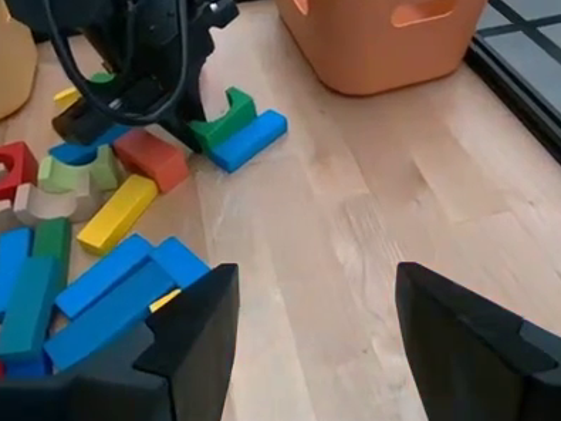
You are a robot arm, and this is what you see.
Input: How close are the fingertips to the yellow block at x=105, y=229, distance-wise (mm)? Number only.
Output: 288
